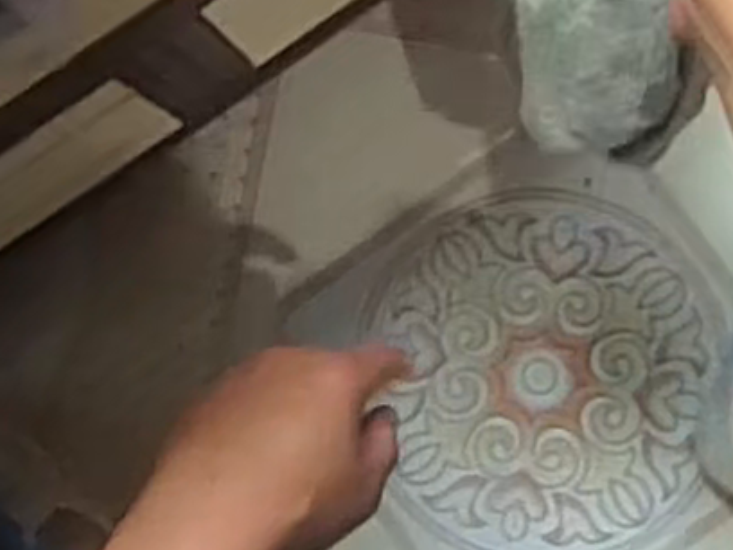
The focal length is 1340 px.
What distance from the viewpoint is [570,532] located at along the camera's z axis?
875 millimetres

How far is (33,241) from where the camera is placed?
2.936 ft

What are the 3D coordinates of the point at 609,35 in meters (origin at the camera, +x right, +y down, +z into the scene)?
(0.106, -0.104, 0.576)

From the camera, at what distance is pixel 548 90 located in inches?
24.44

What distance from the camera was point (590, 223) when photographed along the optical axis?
2.877 feet

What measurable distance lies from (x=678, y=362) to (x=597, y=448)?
0.076 m

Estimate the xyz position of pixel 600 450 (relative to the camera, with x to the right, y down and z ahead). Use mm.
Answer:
(151, 112, 875)

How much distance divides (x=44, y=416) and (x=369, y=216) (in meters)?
0.256

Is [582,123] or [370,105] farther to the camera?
[370,105]

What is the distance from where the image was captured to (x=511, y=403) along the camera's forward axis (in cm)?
88.8

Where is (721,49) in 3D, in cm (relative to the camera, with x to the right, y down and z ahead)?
(13.4, -8.5, 50.1)

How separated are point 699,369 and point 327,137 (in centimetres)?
28.6

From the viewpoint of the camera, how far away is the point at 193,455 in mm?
477

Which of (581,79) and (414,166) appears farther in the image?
(414,166)

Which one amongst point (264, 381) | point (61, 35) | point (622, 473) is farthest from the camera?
point (622, 473)

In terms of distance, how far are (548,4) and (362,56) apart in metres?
0.317

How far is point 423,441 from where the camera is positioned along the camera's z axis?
891mm

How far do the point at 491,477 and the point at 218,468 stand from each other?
1.439 feet

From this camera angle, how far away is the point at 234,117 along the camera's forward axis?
2.977 ft

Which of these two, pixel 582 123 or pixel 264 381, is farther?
pixel 582 123

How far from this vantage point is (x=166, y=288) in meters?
0.921

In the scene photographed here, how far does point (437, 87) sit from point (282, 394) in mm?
436

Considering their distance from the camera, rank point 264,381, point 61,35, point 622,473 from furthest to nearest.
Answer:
point 622,473, point 61,35, point 264,381
